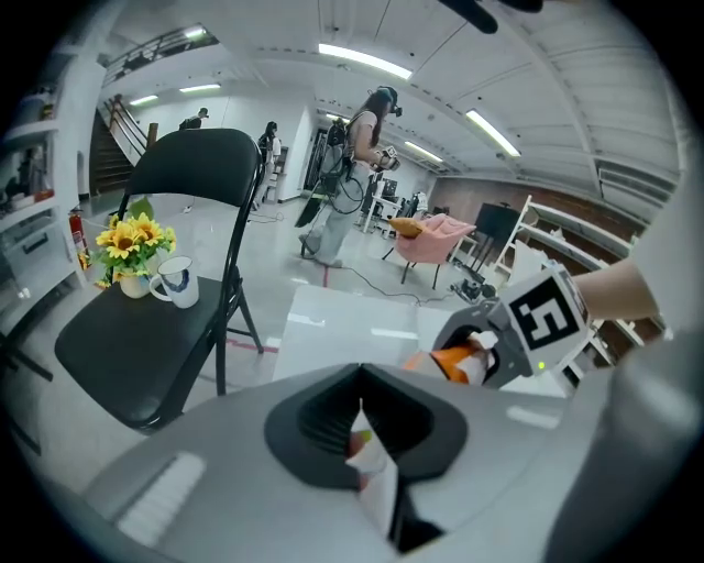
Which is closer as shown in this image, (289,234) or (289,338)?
(289,338)

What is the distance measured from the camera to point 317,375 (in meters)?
0.078

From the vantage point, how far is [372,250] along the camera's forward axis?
8.100ft

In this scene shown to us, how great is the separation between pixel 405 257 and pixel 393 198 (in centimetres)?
194.7

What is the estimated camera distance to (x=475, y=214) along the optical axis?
147.46 inches

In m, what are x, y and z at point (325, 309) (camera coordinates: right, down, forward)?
(-0.074, 0.073, 0.386)

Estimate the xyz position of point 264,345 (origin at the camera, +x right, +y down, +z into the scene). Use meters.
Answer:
(-0.432, 0.316, 0.694)

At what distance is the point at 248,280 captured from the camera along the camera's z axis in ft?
3.416

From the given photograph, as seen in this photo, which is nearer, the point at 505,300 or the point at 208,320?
the point at 505,300

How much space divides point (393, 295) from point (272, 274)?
103.6 cm

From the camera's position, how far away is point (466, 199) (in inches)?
160.06

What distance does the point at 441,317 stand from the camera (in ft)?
1.715

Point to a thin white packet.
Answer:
[372, 472]

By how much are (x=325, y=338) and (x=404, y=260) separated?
2424 millimetres

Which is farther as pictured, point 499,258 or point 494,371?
point 499,258

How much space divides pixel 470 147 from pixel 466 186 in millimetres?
1302

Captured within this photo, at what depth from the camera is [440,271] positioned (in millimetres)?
2754

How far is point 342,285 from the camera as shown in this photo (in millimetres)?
1353
